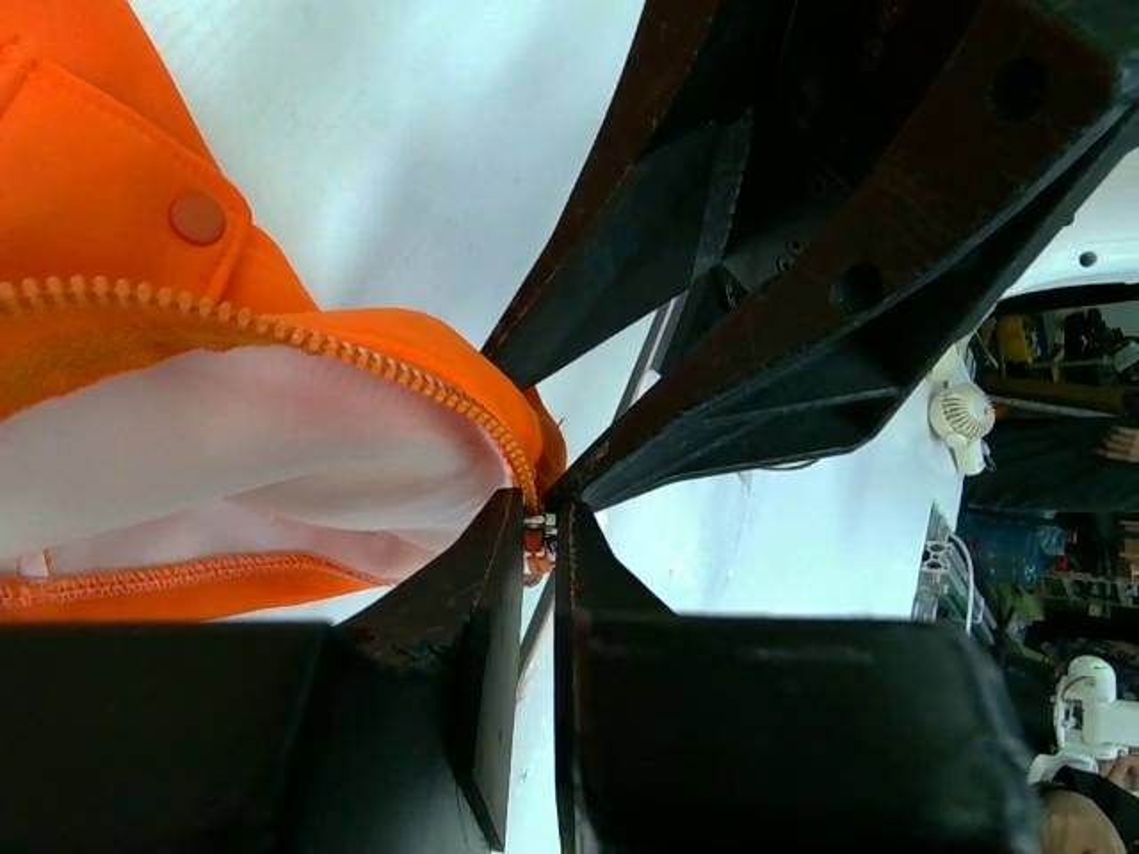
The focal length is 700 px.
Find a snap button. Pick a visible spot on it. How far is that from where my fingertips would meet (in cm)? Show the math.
Where the fingertips would meet: pixel (540, 511), depth ≈ 14.9 cm
Snap button: pixel (196, 217), depth ≈ 21.3 cm
Ahead = object depth - fingertip depth = 21.3 - 14.9 = 6.4 cm
Right of the fingertips ≈ -10.9 cm
Down from the fingertips ≈ -8.3 cm
Total distance = sqrt(ahead^2 + right^2 + down^2) = sqrt(6.4^2 + (-10.9)^2 + (-8.3)^2) = 15.1 cm
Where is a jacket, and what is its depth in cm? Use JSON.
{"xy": [107, 196], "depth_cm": 19.7}
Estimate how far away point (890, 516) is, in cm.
68.9
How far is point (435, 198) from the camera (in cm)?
29.9
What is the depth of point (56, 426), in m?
0.14
